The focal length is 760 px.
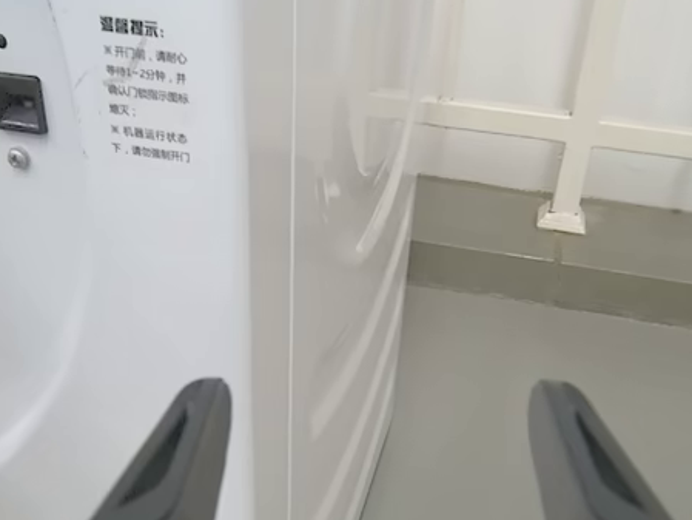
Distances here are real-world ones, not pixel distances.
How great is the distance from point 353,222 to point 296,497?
15.3 cm

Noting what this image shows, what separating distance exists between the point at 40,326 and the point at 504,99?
0.861m

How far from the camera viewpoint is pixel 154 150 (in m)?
0.255

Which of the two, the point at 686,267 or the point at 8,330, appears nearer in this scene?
the point at 8,330

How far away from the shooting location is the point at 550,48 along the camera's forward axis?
1025mm

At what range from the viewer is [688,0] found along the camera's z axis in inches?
38.93

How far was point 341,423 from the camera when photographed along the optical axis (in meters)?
0.490

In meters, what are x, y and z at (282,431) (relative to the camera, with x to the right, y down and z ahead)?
(-0.030, 0.080, 0.347)

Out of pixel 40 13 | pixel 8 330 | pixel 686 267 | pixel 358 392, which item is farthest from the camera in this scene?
pixel 686 267

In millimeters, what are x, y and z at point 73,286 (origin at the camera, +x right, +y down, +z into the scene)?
(-112, 11, 309)

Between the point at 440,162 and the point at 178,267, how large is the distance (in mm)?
897

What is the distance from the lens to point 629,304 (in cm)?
99.7

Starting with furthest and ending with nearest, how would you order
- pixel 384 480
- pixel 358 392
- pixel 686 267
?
pixel 686 267, pixel 384 480, pixel 358 392

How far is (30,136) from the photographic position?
0.940 feet

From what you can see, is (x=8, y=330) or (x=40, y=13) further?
(x=8, y=330)

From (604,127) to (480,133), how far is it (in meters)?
0.186

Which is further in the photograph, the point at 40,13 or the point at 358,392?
the point at 358,392

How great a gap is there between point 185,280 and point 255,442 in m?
0.078

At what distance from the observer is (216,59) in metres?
0.236

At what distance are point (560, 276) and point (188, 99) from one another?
2.735ft

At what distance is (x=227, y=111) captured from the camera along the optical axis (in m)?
0.243

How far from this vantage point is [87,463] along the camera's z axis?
0.337 m

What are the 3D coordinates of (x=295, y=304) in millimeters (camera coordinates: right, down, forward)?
(-23, 20, 331)
